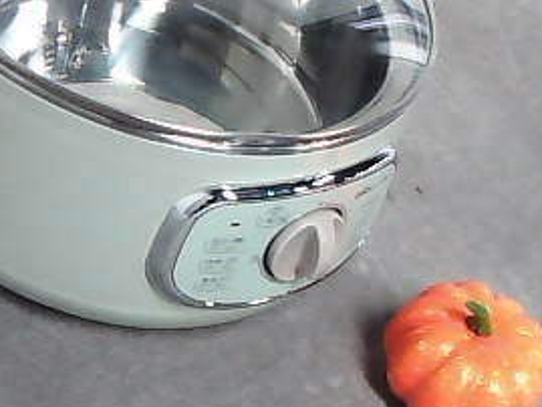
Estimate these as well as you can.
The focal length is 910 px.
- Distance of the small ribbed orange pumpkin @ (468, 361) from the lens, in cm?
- About 42.3 centimetres.
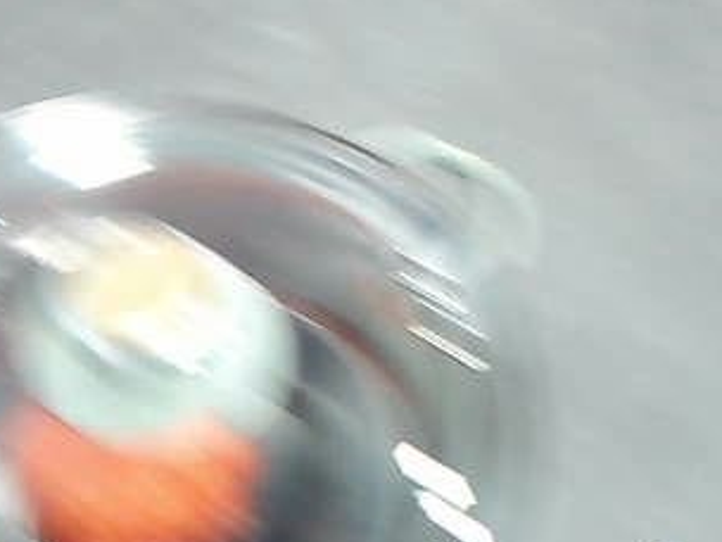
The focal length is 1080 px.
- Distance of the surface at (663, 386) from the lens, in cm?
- About 52.1 centimetres.
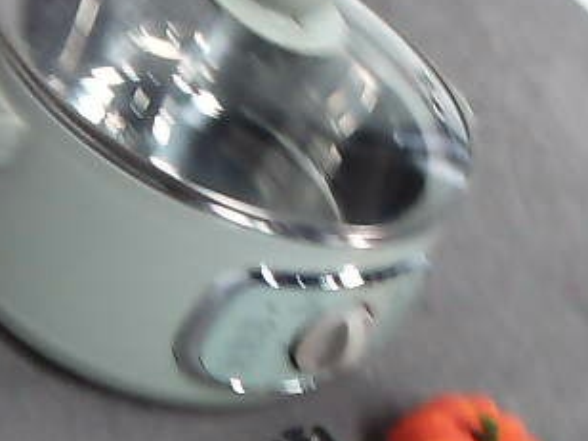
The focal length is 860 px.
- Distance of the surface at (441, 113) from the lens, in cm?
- About 46.2 centimetres.
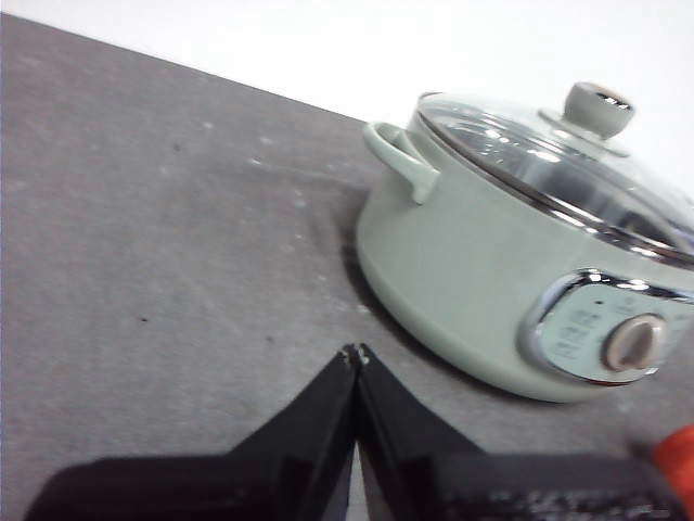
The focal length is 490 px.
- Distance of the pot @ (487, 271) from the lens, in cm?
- About 29.6 centimetres.
